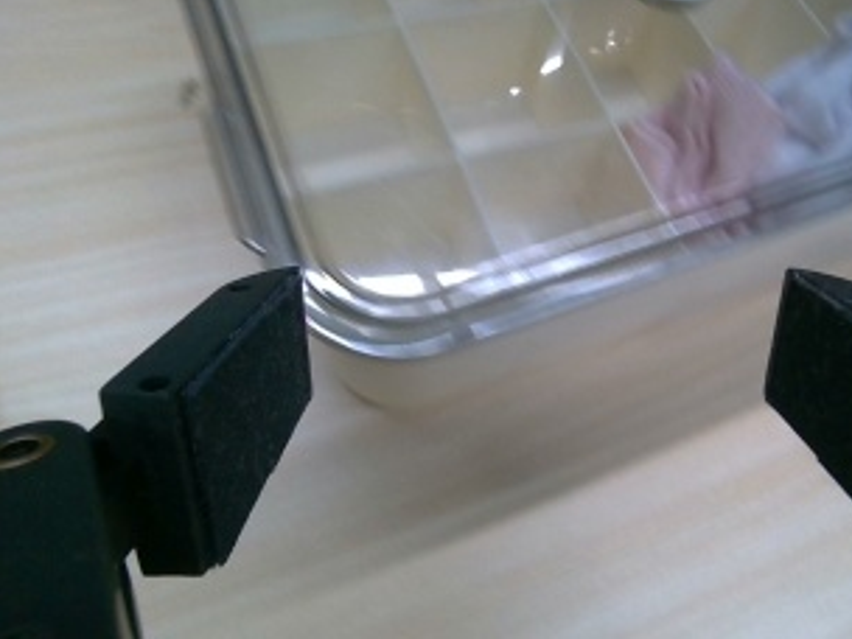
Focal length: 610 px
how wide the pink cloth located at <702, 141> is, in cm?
5.2
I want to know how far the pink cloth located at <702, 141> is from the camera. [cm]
20.9
